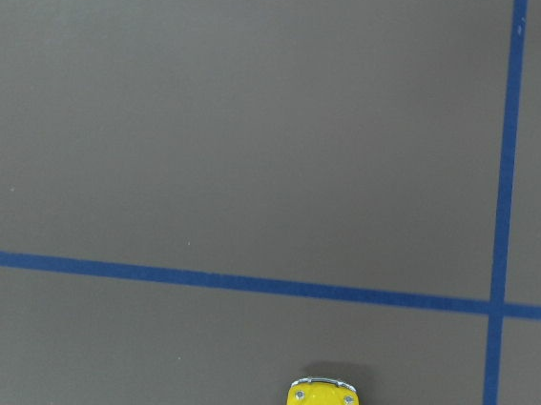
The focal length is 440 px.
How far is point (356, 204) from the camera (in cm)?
31.7
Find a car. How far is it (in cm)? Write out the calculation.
Position in the image: (312, 390)
Endpoints: (289, 390), (355, 390)
Span in the image = 355 - 289 = 66 px
Actual span: about 4.5 cm
Depth = focal length * actual span / span in the image = 440 * 4.5 / 66 = 30.0 cm
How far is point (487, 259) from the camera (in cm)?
31.8
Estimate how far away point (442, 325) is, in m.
0.32
